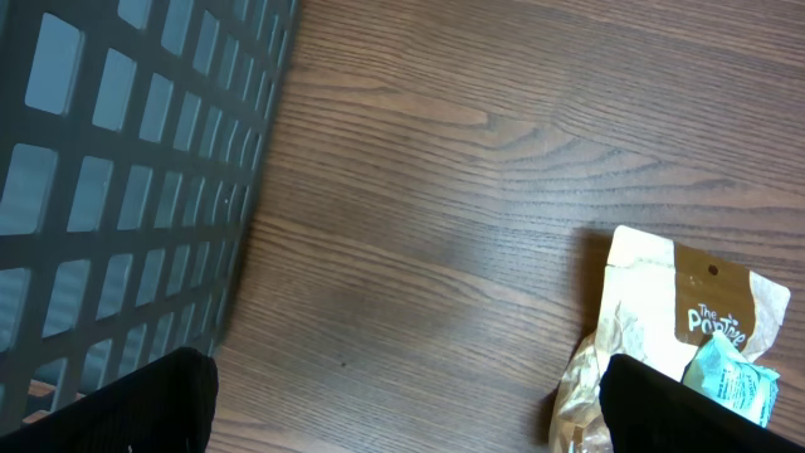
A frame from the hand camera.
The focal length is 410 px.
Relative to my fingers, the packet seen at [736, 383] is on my right.
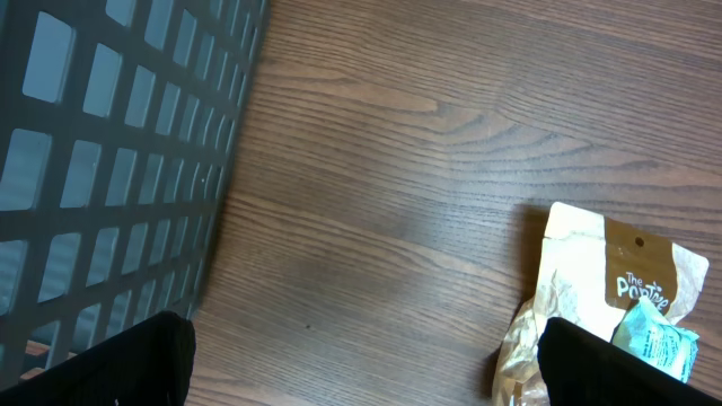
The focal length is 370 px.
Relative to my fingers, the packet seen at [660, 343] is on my right.
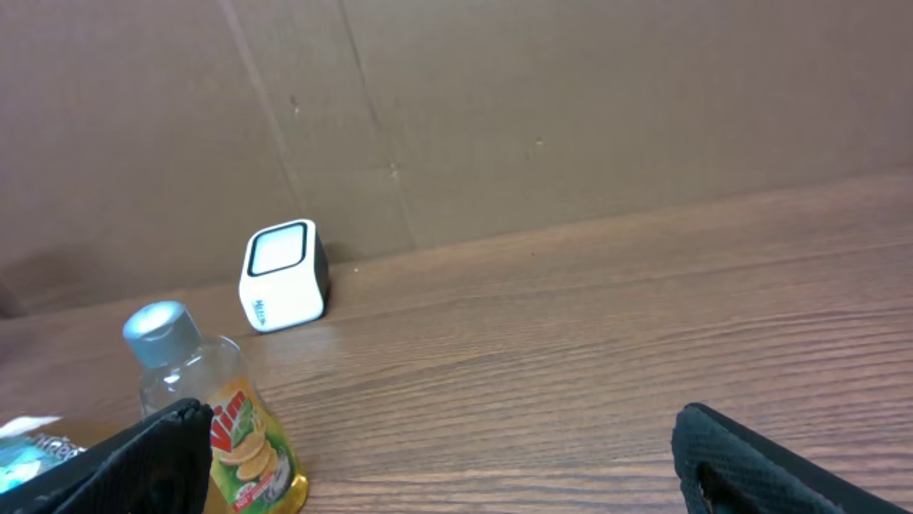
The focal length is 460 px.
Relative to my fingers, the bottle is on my left.
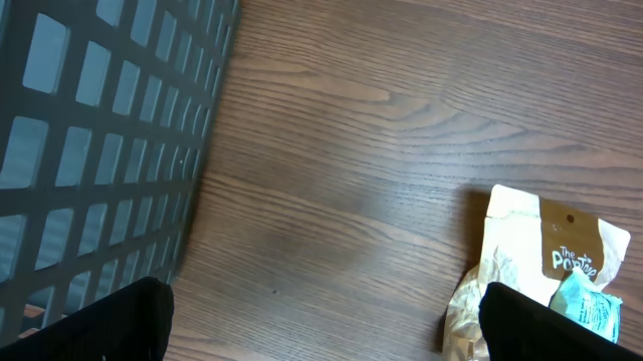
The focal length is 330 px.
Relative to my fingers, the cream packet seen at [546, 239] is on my right.
